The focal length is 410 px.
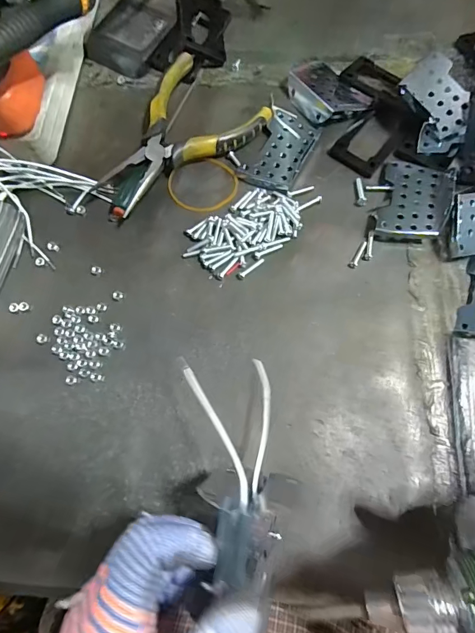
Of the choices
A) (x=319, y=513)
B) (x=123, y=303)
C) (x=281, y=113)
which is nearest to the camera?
(x=319, y=513)

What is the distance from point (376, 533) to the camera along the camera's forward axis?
24.8cm

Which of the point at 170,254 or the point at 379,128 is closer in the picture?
the point at 170,254

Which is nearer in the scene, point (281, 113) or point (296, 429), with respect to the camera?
point (296, 429)

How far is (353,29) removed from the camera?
0.381 meters

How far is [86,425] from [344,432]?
0.175m

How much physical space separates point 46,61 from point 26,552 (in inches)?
14.67

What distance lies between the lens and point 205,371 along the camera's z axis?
28.4 cm

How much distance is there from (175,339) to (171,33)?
28.5cm

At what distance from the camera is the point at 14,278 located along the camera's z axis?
31.4 cm

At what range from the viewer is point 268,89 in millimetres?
362

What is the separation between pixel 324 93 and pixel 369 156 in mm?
70

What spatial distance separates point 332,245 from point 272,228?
48 millimetres

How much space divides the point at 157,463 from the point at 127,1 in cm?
41.4

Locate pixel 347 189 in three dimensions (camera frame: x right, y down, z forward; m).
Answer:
(0.088, -0.103, 0.327)

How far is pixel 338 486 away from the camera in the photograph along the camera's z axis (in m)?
0.262

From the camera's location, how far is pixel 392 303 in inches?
11.65

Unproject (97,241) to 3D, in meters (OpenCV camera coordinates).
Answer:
(-0.111, -0.060, 0.321)

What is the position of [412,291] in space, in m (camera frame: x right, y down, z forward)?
(0.129, -0.019, 0.298)

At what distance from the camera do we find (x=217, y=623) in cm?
17.3

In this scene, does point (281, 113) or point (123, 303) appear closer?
point (123, 303)

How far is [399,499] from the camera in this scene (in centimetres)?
25.9

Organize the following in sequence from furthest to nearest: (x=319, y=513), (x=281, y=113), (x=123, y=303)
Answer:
1. (x=281, y=113)
2. (x=123, y=303)
3. (x=319, y=513)
